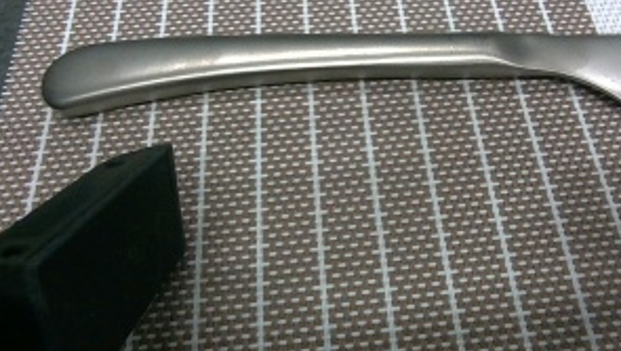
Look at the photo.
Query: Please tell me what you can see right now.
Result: I see the smooth silver handle of a piece of cutlery, probably a knife, on a brown mat with light stripes, with a dark gripper finger at the lower left.
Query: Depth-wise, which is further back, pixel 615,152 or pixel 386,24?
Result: pixel 386,24
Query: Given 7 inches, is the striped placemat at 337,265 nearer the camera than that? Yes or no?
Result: yes
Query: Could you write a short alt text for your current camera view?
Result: A metal cutlery handle rests on a brown woven placemat with pale stripes.
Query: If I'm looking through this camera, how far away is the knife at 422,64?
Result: approx. 4.2 inches
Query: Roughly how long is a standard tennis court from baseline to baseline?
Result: A standard tennis court is about 23.8 metres long.
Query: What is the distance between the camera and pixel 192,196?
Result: approx. 4.2 inches
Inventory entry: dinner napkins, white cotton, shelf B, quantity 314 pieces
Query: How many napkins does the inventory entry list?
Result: The entry lists 314 pieces.
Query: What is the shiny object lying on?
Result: On a striped woven placemat.
